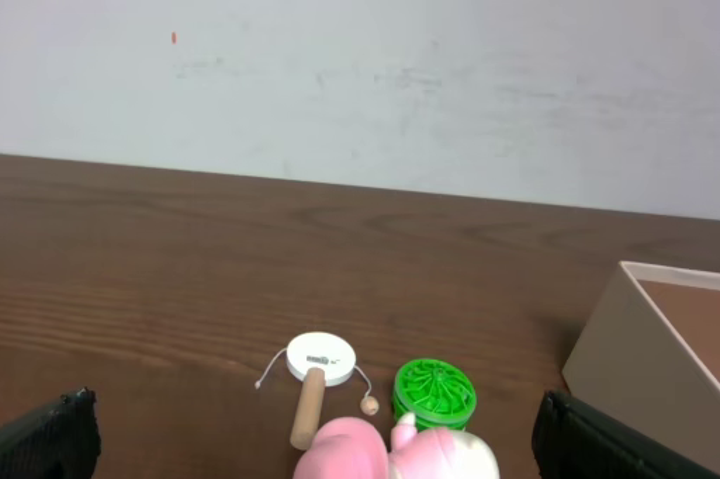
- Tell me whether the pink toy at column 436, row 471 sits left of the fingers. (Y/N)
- N
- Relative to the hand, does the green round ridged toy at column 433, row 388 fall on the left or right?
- right
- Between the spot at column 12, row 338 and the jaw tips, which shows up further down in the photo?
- the jaw tips
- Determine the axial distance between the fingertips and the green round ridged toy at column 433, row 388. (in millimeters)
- approx. 153 mm
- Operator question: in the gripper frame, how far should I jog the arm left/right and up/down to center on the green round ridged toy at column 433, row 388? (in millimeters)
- right by 79 mm; down by 133 mm
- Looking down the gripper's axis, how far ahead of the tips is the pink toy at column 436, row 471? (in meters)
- approx. 0.083 m
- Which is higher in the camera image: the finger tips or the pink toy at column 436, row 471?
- the finger tips
